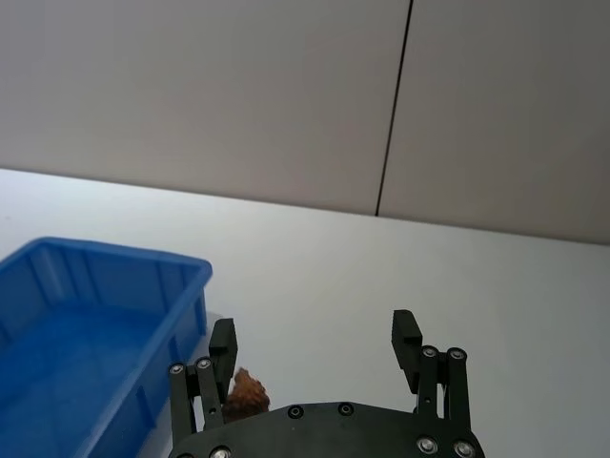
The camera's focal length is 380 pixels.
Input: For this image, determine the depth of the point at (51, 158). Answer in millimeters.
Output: 625 mm
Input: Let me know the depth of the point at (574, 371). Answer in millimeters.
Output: 345 mm
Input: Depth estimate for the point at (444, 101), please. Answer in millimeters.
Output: 479 mm
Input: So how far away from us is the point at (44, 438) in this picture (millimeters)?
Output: 264 mm
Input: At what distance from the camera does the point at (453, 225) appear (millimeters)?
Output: 566 mm
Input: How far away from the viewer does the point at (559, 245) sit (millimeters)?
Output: 529 mm
